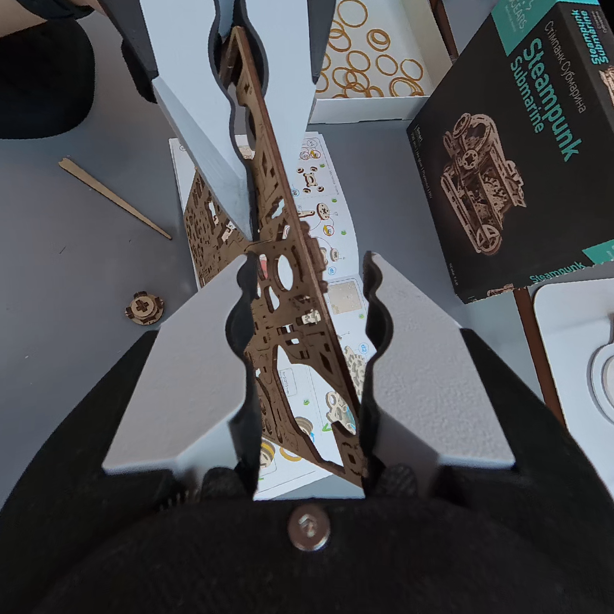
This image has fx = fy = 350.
Query: Which is the more faraway one, the surface at (24, 584) or the surface at (568, 350)?
Options: the surface at (24, 584) | the surface at (568, 350)
Result: the surface at (568, 350)
Query: Quick one: depth of the instruction sheet located at (344, 212)?
Options: 16 cm | 31 cm | 60 cm | 117 cm
Result: 31 cm
Query: Need to know the nearer one: the surface at (71, 358) or the surface at (106, 90).
Options: the surface at (71, 358) | the surface at (106, 90)
Result: the surface at (71, 358)
Query: The surface at (388, 327) and the surface at (530, 137): how much farther off is the second one?
Options: 9 cm | 14 cm
Result: 14 cm
